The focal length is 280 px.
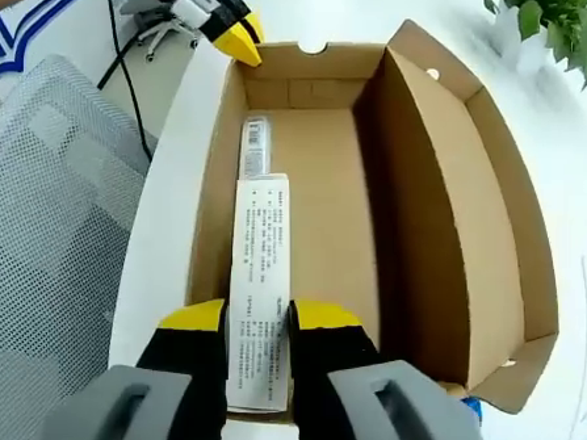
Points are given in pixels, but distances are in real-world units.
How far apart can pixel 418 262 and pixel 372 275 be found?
46 mm

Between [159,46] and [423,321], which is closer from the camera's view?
[423,321]

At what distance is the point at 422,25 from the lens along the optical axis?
0.407m

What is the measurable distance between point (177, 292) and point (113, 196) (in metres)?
0.135

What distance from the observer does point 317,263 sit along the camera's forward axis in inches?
9.06

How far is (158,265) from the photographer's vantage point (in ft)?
0.749

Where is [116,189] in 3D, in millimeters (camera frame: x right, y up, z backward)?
(-193, 28, -258)

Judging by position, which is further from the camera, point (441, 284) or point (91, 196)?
point (91, 196)

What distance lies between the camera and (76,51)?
3.564 feet

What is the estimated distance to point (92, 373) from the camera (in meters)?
0.205

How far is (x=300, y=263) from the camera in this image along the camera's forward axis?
23.0cm

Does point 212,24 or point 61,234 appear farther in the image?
point 61,234

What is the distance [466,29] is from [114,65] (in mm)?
2194

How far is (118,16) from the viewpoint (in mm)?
1376

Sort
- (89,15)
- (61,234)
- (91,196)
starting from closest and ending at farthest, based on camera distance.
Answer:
(61,234) < (91,196) < (89,15)

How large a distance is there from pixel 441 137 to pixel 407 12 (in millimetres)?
463

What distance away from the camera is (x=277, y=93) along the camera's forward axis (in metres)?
0.275

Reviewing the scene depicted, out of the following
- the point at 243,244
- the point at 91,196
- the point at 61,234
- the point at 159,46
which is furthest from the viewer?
the point at 159,46

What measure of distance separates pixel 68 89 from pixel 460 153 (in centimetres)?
37.0

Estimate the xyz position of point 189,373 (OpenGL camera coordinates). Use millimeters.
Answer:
(-27, -44, -64)

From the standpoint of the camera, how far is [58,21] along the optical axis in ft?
2.660

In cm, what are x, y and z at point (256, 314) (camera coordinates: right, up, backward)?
(-1.6, -4.3, -12.0)

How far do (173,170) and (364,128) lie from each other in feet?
0.694
